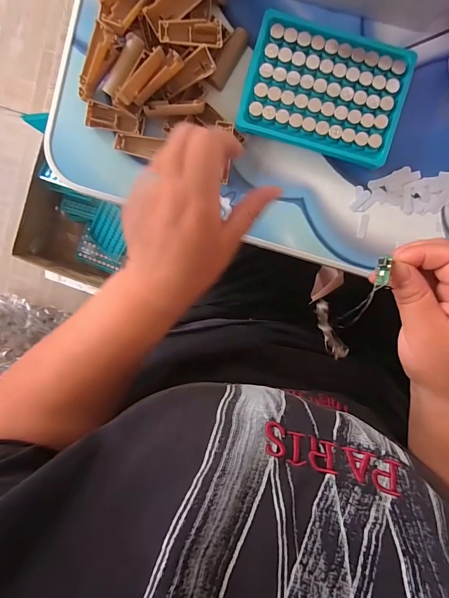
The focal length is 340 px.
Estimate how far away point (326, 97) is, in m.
0.283
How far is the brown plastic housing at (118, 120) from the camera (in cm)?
30.4
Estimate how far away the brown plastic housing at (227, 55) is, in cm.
29.6
